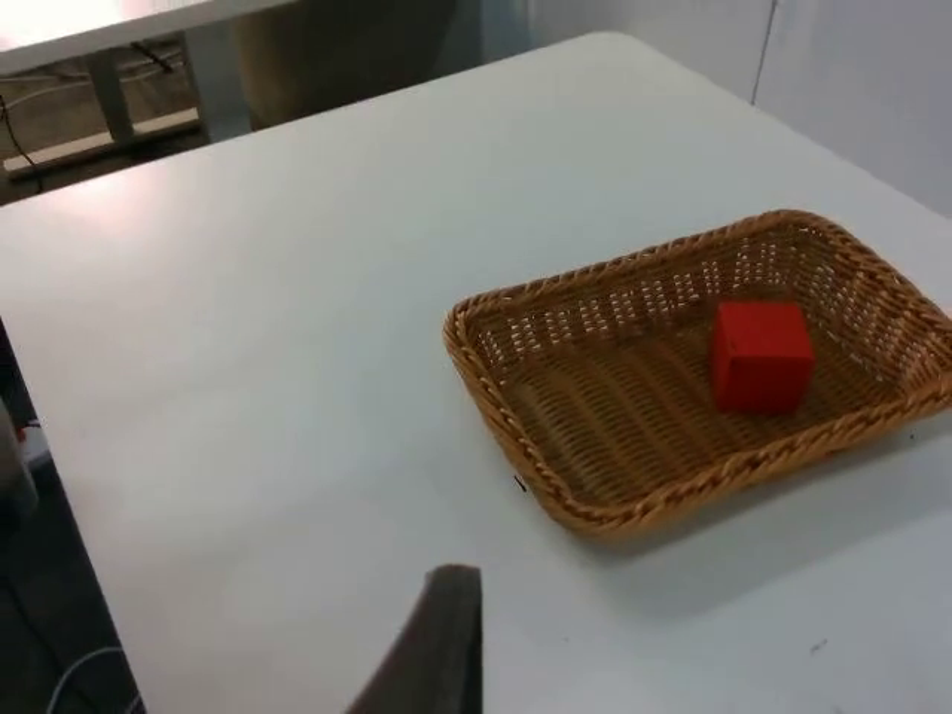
Q1. Give your best guess for how wide the cube is.
A. 3.0 cm
B. 6.1 cm
C. 4.3 cm
A1. B

Q2. Estimate depth: the basket.
A. 105.7 cm
B. 50.4 cm
A2. B

Q3. How far from the camera would you say the cube is?
A. 53.1 cm
B. 98.4 cm
A3. A

Q4. Find the distance between the basket at (499, 418) and the cube at (759, 356).
A. 2.1 cm
B. 4.1 cm
C. 8.1 cm
D. 15.9 cm
A4. D

